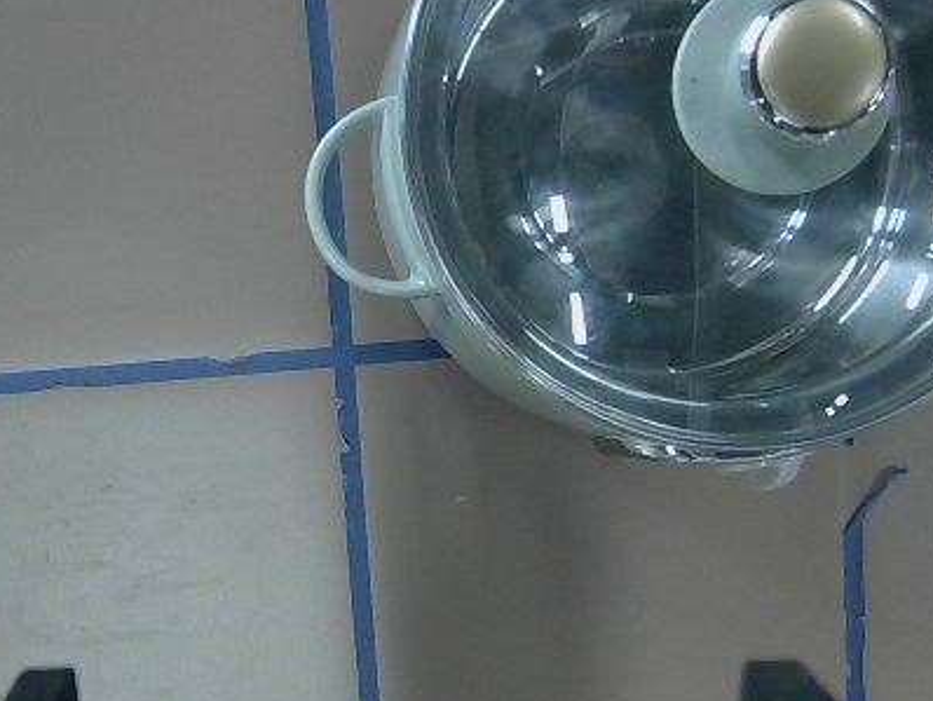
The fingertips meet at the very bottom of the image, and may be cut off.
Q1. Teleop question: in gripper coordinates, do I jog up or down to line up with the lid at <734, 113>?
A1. Up.

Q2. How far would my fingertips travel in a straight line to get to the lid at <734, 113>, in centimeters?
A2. Approx. 24.9 centimeters.

